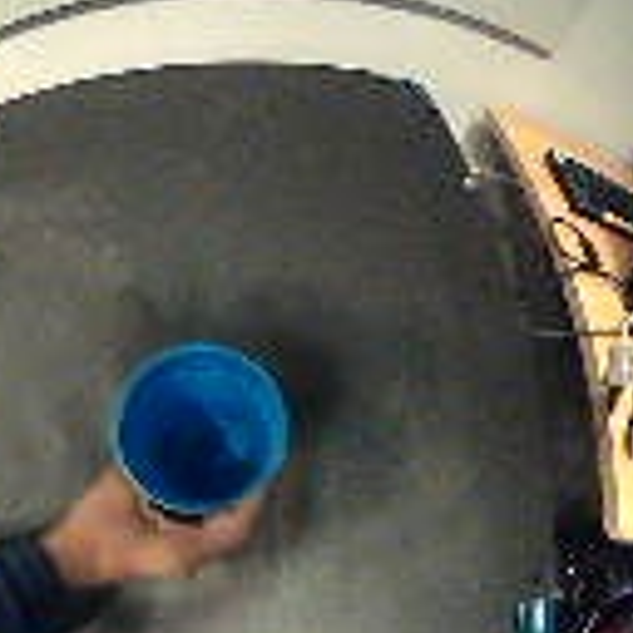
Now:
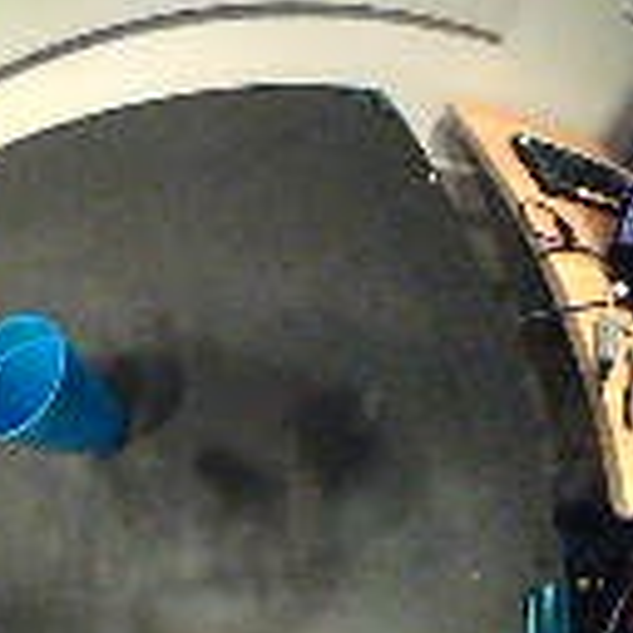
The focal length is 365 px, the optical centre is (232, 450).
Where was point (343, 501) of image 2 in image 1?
[346, 498]
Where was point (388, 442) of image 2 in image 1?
[396, 443]
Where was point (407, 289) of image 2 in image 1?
[428, 288]
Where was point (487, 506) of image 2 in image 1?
[487, 515]
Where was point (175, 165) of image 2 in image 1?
[199, 137]
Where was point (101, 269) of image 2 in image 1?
[114, 237]
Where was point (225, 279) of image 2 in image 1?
[243, 259]
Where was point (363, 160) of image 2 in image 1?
[393, 153]
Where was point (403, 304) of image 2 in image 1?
[422, 303]
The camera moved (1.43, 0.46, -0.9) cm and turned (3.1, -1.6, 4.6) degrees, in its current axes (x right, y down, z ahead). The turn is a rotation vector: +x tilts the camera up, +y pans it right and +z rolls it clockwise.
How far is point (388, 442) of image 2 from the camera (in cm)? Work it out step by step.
Same point in image 1: (396, 443)
Lens distortion: too large to triangulate
Depth ~ 31.6 cm
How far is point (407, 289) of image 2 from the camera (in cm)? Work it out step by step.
Same point in image 1: (428, 288)
Lens distortion: too large to triangulate
Depth ~ 35.1 cm
